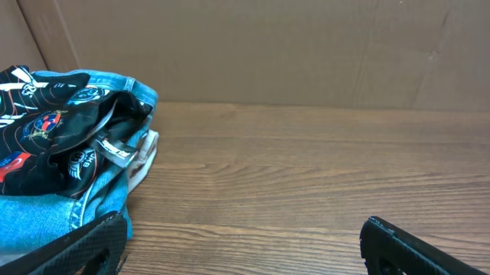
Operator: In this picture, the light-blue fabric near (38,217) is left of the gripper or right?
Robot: Left, judging by the image.
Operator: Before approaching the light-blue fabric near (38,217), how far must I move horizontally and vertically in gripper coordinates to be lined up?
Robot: Shift 18.2 centimetres left and 8.6 centimetres down.
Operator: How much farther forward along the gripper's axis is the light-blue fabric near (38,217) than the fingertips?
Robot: 9.3 centimetres in the pointing direction.
